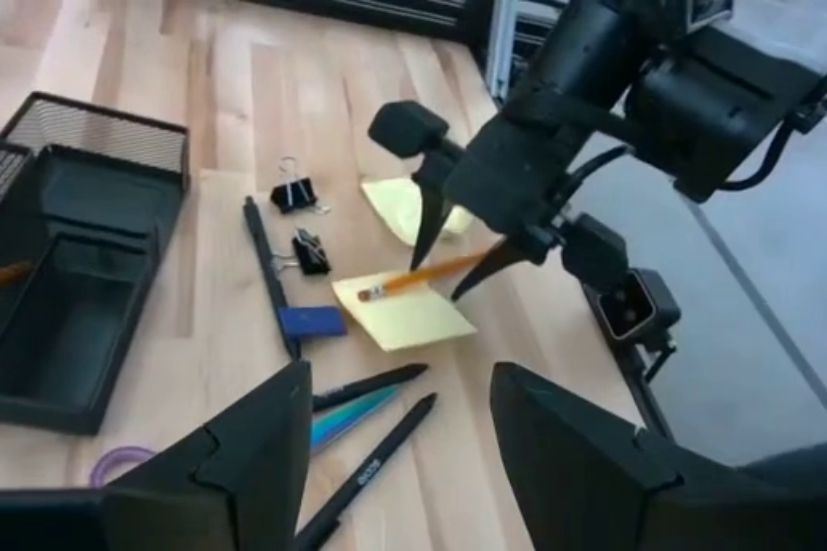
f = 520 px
Input: Move the jaws to point at the dark pen at pixel (369, 470): how far each way? Use a full sentence.
Output: The gripper is lined up with the dark pen at pixel (369, 470) once it moves 0.4 cm left and 14.0 cm down.
Input: Suppose you drive the end effector forward by 9 cm. Would you still come up short of the dark pen at pixel (369, 470)? True or false?
Output: true
